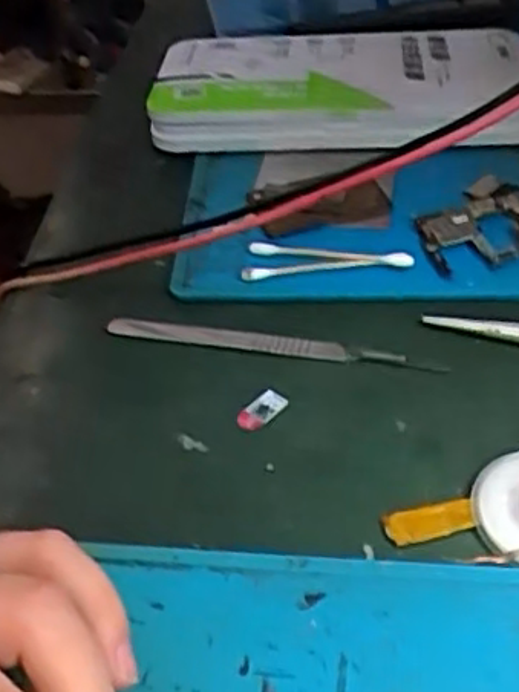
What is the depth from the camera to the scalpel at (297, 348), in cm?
34.7
